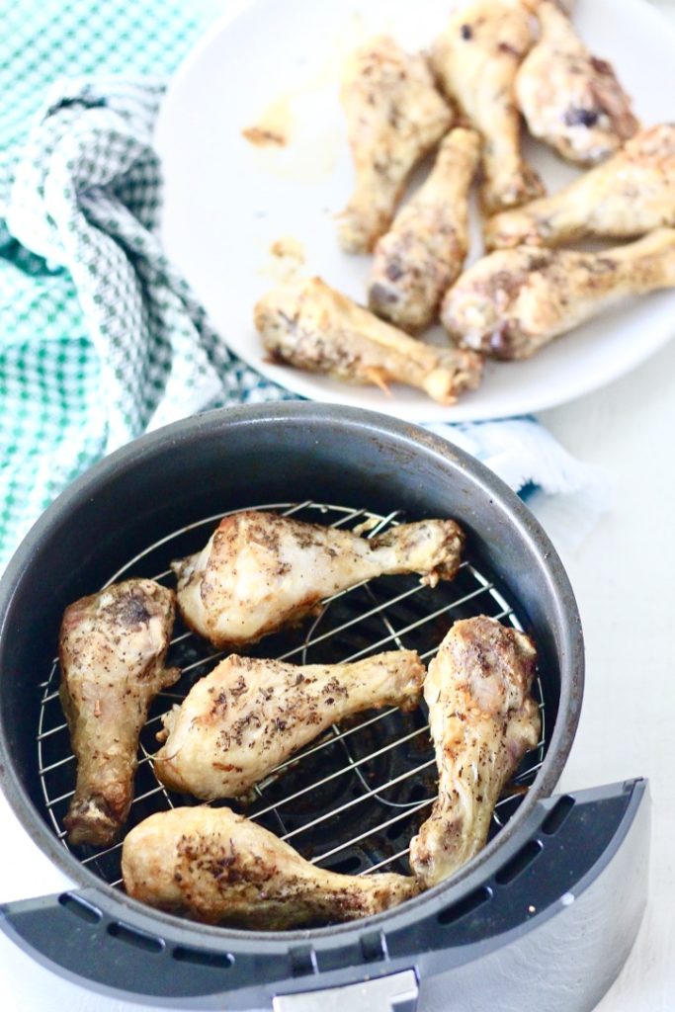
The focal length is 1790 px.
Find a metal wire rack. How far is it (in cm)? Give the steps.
Pixel: (353, 756)
Endpoints: (42, 776), (540, 679)
Apparent size = sqrt((540 - 42)^2 + (776 - 679)^2) = 507 px
Real size: about 20.9 cm
Depth = focal length * real size / apparent size = 1790 * 20.9 / 507 = 73.8 cm
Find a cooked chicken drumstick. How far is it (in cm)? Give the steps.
Pixel: (243, 875)
Endpoints: (122, 852), (413, 894)
Apparent size = sqrt((413 - 122)^2 + (894 - 852)^2) = 294 px
Real size: about 10.8 cm
Depth = focal length * real size / apparent size = 1790 * 10.8 / 294 = 65.8 cm
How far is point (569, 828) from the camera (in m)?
0.609
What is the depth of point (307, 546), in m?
0.735
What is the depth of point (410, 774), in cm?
71.4
